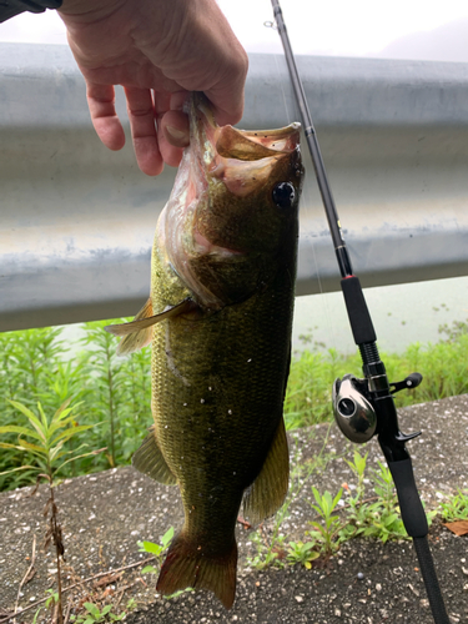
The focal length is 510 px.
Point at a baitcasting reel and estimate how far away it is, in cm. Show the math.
Location: (361, 406)
Endpoints: (337, 422), (418, 373)
Size in the image = sqrt((418 - 337)^2 + (422 - 373)^2) = 95 px
Real size ≈ 8.7 cm
Distance from the camera = focal length * real size / size in the image = 510 * 8.7 / 95 = 46.7 cm
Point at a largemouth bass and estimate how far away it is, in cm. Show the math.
Location: (222, 341)
Endpoints: (207, 588), (234, 131)
Size in the image = sqrt((234 - 207)^2 + (588 - 131)^2) = 458 px
Real size ≈ 37.2 cm
Distance from the camera = focal length * real size / size in the image = 510 * 37.2 / 458 = 41.4 cm
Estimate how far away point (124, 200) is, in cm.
62.1
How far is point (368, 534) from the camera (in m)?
0.632
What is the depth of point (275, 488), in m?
0.444
